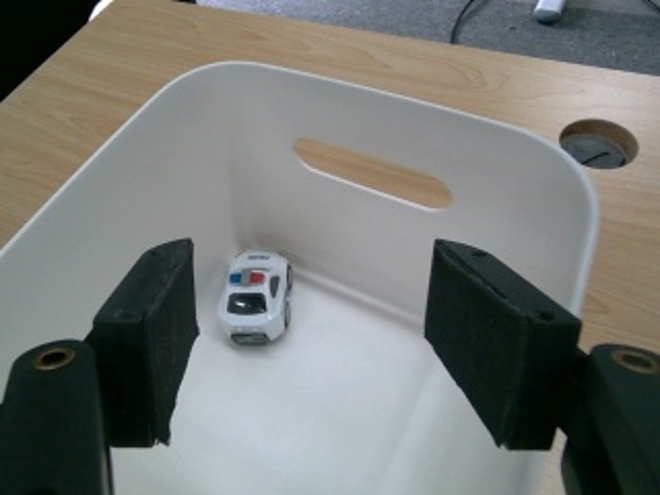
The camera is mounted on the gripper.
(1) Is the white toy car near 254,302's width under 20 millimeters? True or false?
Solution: False.
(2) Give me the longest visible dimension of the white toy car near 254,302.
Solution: About 60 millimeters.
